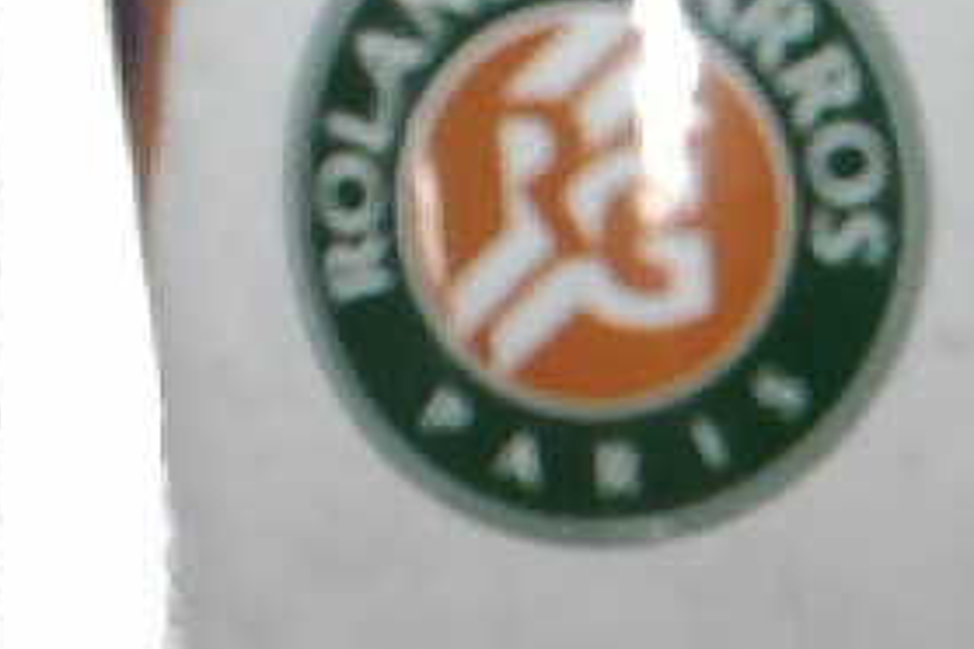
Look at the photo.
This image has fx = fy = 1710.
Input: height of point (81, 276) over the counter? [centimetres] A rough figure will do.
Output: Its height is 0 centimeters.
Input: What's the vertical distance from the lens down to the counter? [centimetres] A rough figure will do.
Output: It's 16 centimeters up.
